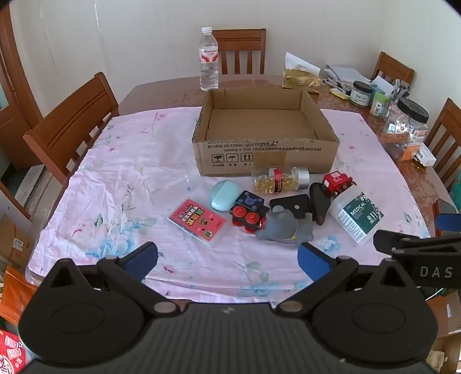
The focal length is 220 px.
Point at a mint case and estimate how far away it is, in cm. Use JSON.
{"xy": [225, 195], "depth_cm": 33.2}
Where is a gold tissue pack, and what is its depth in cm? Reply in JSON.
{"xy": [301, 78], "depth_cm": 60.7}
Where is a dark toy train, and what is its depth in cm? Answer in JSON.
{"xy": [247, 211], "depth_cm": 30.6}
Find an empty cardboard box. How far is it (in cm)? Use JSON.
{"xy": [265, 156], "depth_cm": 35.1}
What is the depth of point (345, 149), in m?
0.431
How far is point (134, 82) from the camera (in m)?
1.301
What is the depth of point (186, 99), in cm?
61.2
